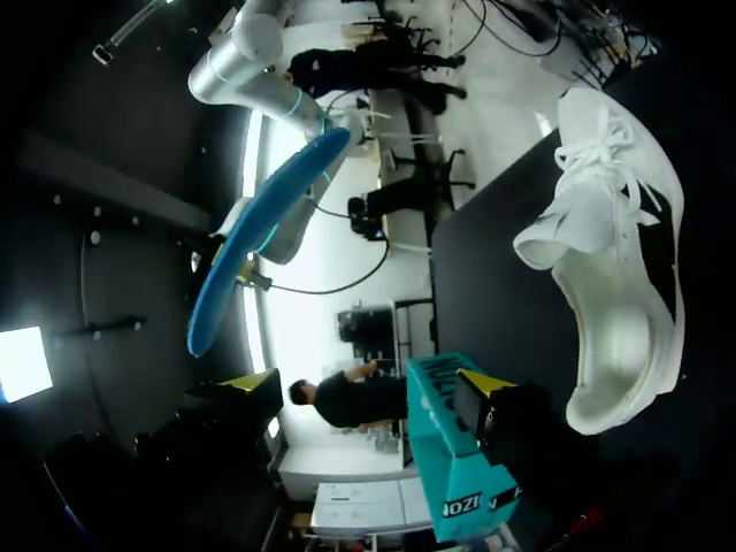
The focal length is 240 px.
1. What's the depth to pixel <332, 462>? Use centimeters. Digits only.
285.7
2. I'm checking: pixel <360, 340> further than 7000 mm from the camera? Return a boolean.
False
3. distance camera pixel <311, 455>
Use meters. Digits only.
3.033
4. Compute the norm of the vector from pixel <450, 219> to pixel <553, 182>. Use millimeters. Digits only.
426
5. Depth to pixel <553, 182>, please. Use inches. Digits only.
8.9
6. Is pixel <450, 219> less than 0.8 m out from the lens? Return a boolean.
True
